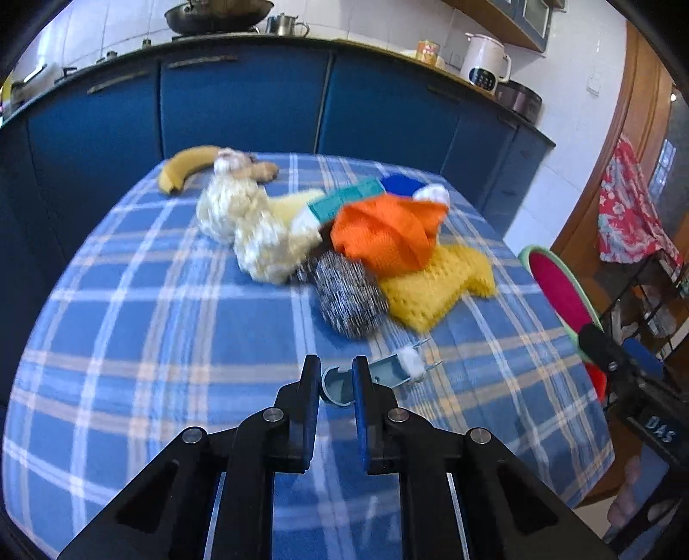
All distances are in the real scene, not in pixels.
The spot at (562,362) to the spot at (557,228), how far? approx. 52.7 inches
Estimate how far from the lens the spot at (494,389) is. approx. 6.5 inches
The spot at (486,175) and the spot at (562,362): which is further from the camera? the spot at (486,175)
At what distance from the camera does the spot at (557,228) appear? approx. 40.8 inches
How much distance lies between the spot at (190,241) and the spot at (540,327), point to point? approx. 14.5 inches
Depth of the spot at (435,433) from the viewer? approx. 2.7 inches
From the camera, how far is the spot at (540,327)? approx. 8.8 inches
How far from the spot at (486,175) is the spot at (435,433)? approx. 46.4 inches
